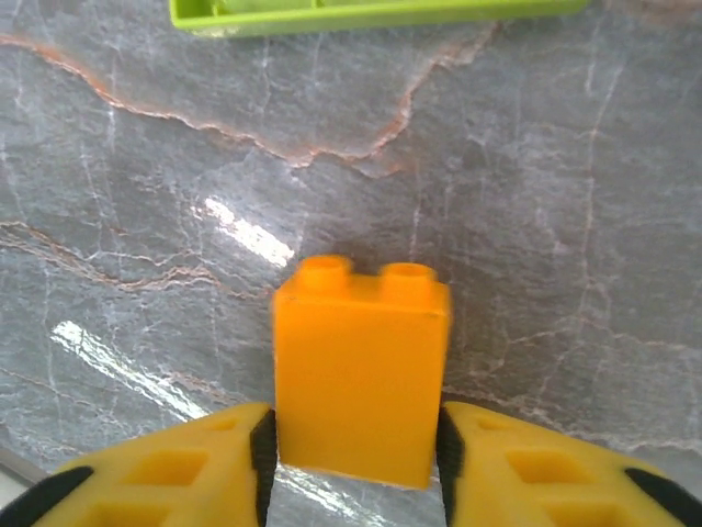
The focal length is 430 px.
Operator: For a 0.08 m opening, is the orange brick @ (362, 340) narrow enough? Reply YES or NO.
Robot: YES
